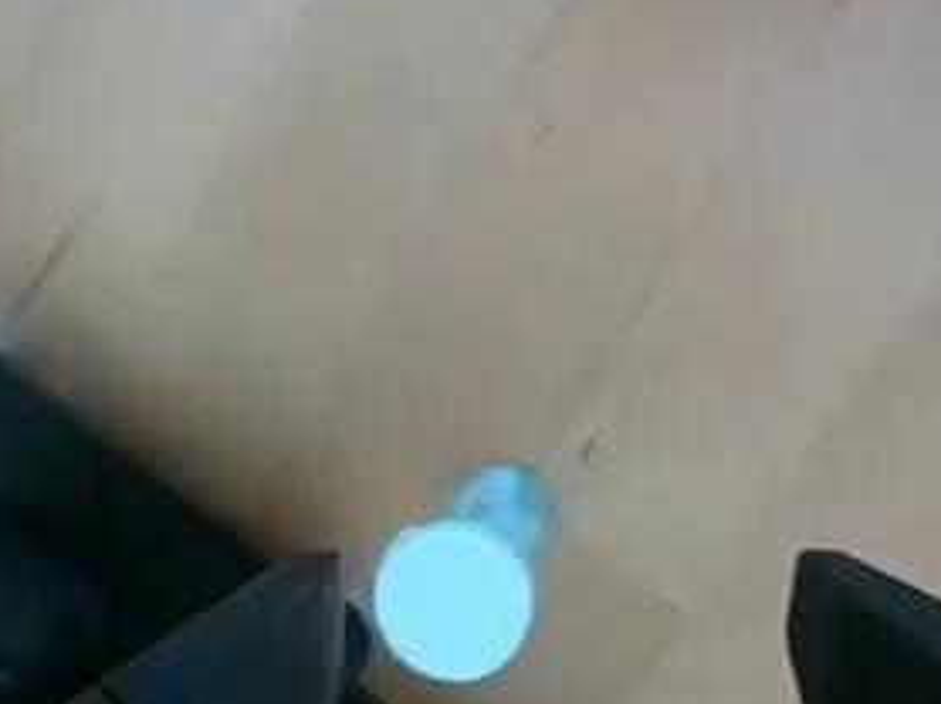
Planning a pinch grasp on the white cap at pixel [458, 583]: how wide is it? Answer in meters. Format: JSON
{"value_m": 0.027}
